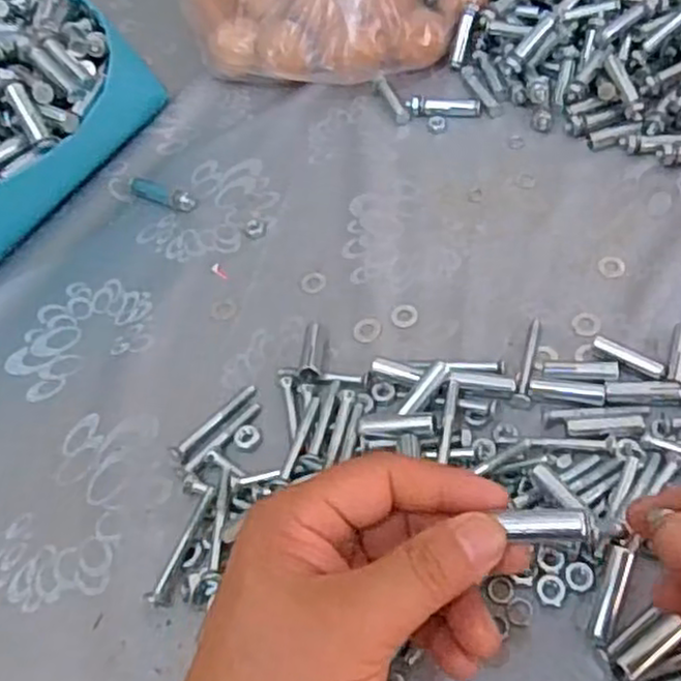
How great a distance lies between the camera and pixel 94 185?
0.54m

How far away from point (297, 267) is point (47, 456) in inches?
6.94

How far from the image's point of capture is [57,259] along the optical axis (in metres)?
0.51

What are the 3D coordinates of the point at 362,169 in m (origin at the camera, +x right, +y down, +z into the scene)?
(0.016, -0.122, 0.511)

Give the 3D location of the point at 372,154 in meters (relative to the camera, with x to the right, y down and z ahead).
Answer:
(0.023, -0.135, 0.518)

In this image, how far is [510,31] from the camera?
539mm

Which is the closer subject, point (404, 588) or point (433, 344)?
point (404, 588)

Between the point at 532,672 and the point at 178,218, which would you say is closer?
the point at 532,672

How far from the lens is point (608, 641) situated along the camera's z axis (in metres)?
0.31

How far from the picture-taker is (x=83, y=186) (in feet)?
1.78

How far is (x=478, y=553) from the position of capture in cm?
25.2

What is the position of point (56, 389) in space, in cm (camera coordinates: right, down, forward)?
(-16.4, 2.7, 44.8)

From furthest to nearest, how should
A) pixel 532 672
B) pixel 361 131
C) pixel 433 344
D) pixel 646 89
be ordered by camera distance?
pixel 361 131
pixel 646 89
pixel 433 344
pixel 532 672

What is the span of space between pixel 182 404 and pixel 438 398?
0.470ft

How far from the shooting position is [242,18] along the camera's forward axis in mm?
568

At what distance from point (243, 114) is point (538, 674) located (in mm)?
442

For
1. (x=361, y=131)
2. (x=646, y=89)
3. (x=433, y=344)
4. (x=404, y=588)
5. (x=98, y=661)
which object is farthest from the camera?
(x=361, y=131)

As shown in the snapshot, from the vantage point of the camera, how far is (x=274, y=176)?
526 millimetres

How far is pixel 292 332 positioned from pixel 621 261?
203 millimetres

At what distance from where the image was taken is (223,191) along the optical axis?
52.4cm

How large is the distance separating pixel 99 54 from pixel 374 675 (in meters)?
0.44

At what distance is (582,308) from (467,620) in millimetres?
212

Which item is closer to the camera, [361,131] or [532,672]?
[532,672]
